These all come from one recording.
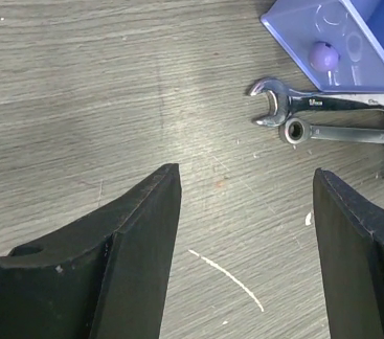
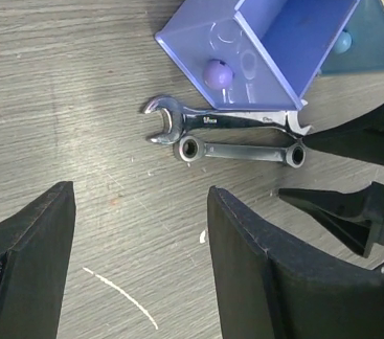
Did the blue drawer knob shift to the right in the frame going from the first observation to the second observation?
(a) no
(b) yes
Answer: a
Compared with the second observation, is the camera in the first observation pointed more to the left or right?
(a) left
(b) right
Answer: a
